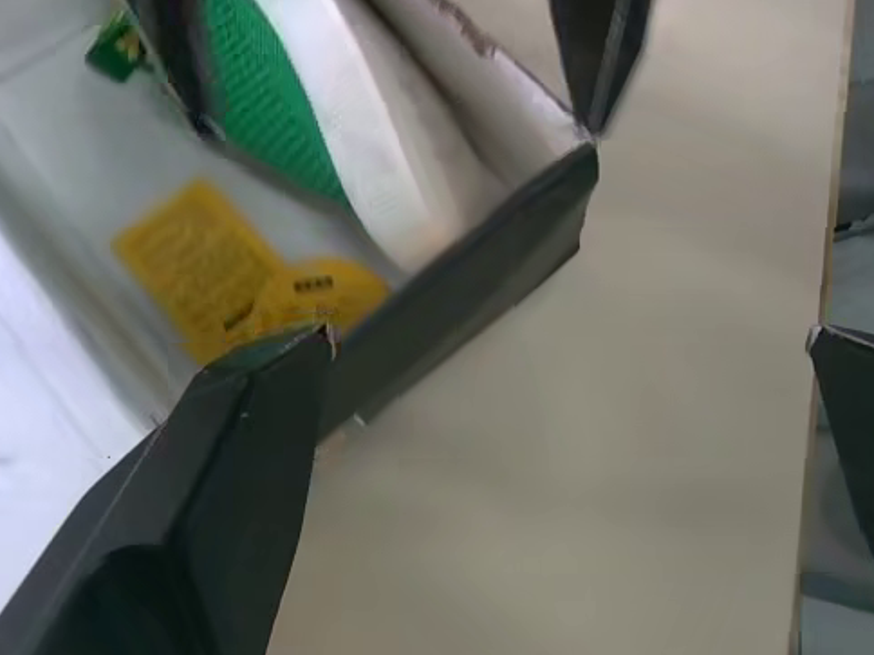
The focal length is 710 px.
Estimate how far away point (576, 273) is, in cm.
20.6
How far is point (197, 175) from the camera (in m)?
0.205
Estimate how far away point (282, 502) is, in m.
0.081
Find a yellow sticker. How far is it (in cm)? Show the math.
Position in the image: (195, 255)
Endpoints: (158, 304), (256, 233)
Size in pixels = sqrt((256 - 158)^2 + (304 - 233)^2) = 121 px
Physical size: about 3.3 cm
Depth = focal length * physical size / size in pixels = 710 * 3.3 / 121 = 19.4 cm
